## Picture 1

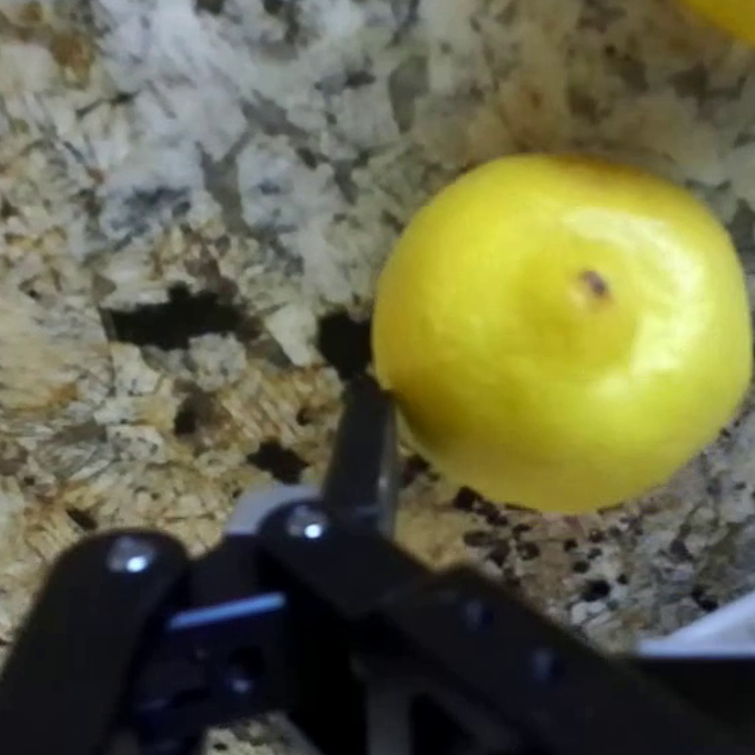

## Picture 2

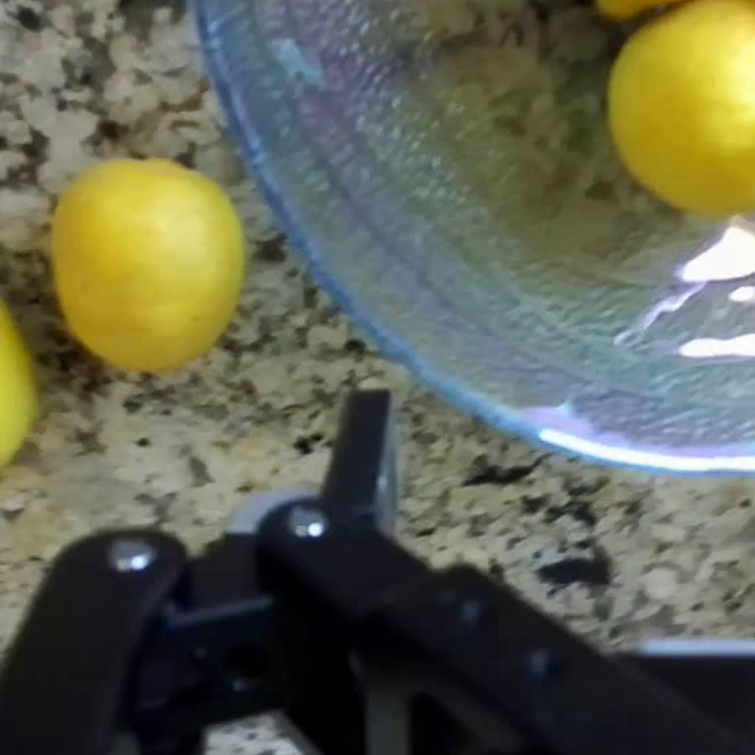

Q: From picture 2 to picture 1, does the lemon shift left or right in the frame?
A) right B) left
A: A
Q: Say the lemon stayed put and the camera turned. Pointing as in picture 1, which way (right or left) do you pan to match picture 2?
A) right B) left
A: A
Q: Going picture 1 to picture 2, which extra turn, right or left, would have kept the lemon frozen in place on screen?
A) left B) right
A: A
